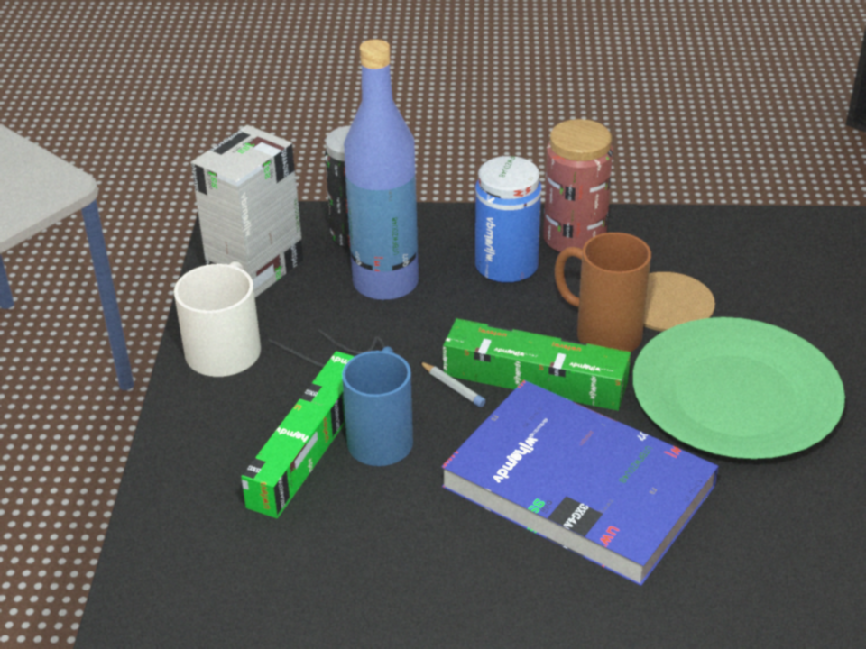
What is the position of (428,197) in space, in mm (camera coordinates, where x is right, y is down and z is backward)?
(-9, -284, -3132)

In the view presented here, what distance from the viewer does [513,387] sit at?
147.1 cm

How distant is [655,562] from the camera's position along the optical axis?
1289mm

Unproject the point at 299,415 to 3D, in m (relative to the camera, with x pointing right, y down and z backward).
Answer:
(-0.132, 0.090, -1.382)

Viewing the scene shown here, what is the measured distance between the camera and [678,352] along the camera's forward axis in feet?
4.918

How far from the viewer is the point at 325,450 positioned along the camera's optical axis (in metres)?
1.407

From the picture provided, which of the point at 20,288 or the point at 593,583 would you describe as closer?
the point at 593,583

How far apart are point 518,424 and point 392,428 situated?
0.128 meters

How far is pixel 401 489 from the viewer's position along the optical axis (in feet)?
4.481

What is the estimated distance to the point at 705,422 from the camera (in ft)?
4.678

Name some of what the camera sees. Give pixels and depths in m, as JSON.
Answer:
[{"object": "coaster", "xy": [676, 300], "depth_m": 1.577}]

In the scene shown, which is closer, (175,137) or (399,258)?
(399,258)

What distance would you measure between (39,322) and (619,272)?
1692 millimetres

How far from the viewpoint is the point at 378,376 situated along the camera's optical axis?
140.0 cm

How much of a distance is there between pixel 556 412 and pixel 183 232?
1795mm

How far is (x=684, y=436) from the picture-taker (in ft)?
4.566

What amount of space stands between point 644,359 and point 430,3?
255.2 cm
